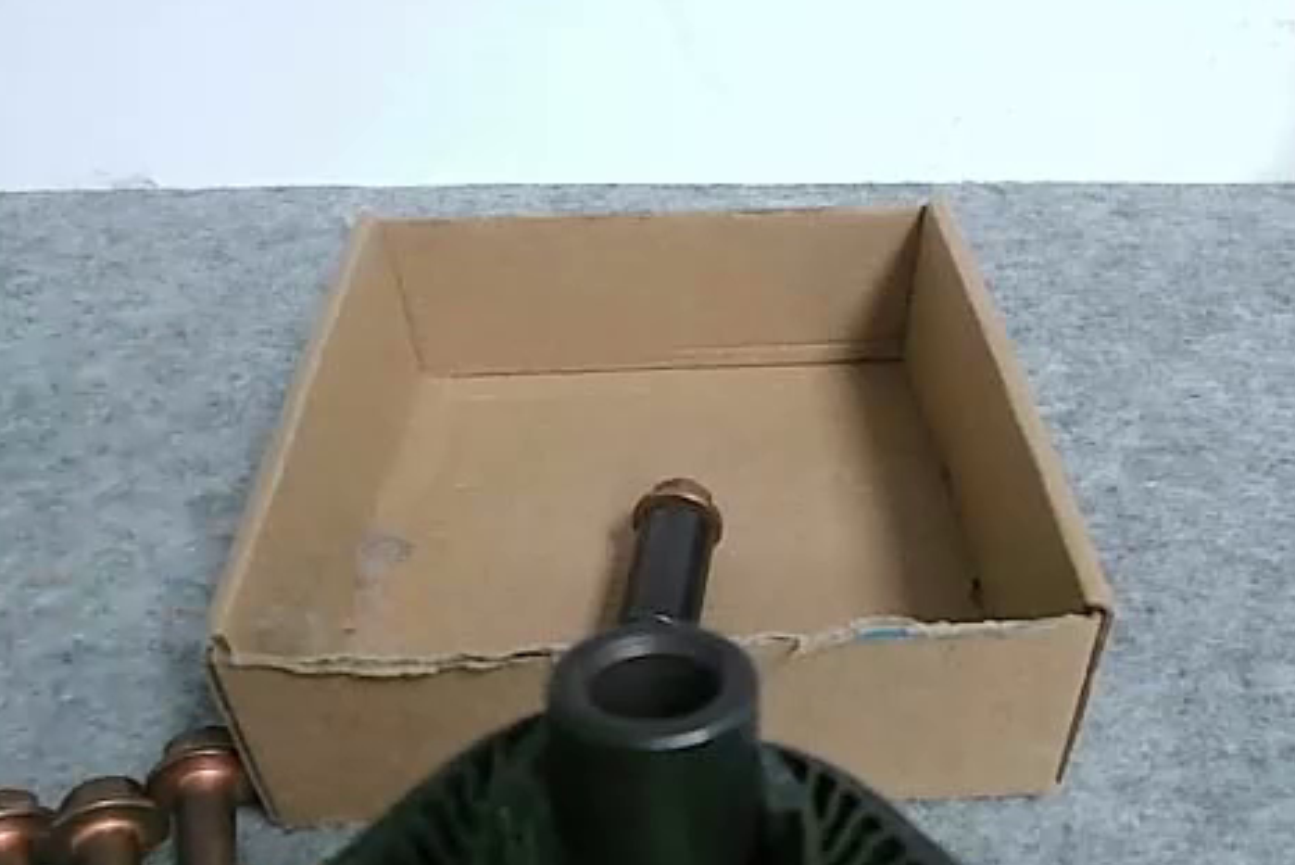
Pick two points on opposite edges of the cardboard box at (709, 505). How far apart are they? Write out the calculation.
True size ≈ 15.4 cm
Endpoints: (242, 525), (1064, 491)
Size in the image = √((1064 − 242)² + (525 − 491)²) = 823 px
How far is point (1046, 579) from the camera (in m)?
0.240
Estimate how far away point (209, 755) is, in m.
0.238
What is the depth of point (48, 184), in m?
0.453
